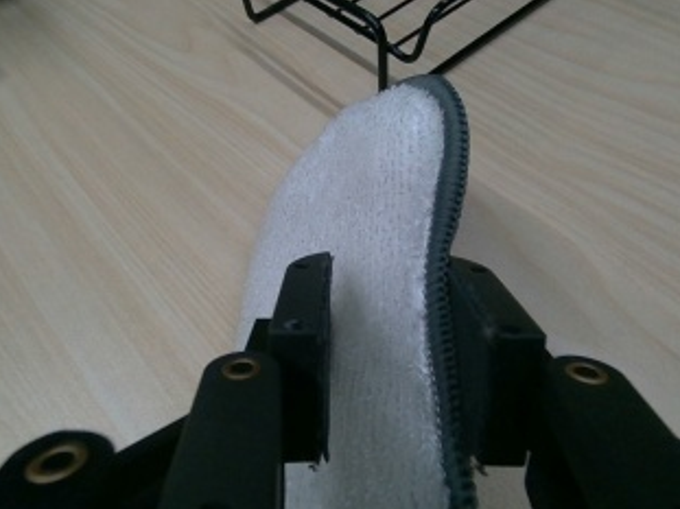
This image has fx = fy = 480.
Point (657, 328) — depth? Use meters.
0.157 meters.
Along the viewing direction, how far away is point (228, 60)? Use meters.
0.251 meters.
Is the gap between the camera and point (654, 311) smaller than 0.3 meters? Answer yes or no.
Yes.
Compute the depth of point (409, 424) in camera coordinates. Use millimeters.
82 millimeters.
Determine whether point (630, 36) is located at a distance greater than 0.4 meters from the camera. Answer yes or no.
No.
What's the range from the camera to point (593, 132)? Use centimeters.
20.3 centimeters.
